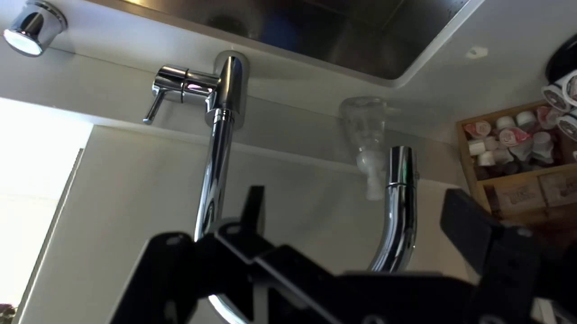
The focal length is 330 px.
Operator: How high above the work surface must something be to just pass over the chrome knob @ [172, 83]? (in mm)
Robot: about 84 mm
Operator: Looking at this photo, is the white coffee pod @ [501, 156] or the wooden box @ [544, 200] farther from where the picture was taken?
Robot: the white coffee pod
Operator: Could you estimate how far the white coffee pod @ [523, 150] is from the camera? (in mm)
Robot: about 620 mm
